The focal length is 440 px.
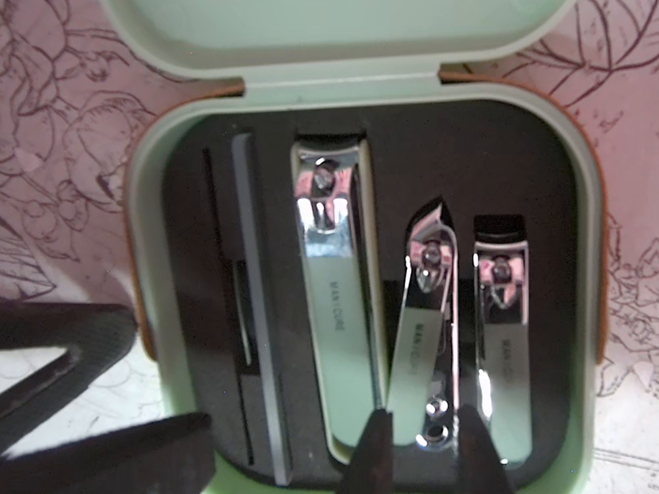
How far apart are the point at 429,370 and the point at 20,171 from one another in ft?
0.412

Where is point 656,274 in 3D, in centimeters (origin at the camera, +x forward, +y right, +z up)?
(10.2, 8.4, -0.7)

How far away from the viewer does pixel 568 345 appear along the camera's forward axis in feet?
0.335

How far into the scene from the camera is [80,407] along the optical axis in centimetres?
16.8

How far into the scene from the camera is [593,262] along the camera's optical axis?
9.1cm

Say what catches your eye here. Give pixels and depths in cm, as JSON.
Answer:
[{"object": "rounded-square mint-green plastic case", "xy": [589, 274], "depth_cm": 9.2}, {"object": "slant-jawed clipper", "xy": [427, 316], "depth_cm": 10.8}, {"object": "matte grey file", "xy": [256, 316], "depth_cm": 12.2}]

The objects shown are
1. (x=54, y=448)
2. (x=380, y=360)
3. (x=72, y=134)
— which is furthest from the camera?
(x=72, y=134)

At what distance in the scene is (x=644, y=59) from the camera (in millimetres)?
87

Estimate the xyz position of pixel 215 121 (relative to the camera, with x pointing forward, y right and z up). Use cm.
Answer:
(10.8, -2.5, 2.8)

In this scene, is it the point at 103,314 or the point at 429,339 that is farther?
the point at 103,314

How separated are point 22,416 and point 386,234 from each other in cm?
10.5

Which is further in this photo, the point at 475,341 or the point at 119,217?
the point at 119,217

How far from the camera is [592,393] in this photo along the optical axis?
0.333 feet

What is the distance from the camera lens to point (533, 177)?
92mm

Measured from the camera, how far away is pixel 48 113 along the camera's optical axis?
5.40 inches

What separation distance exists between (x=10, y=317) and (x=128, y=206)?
0.135ft

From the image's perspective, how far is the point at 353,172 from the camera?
0.333 ft

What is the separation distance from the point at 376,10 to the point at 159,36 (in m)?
0.052
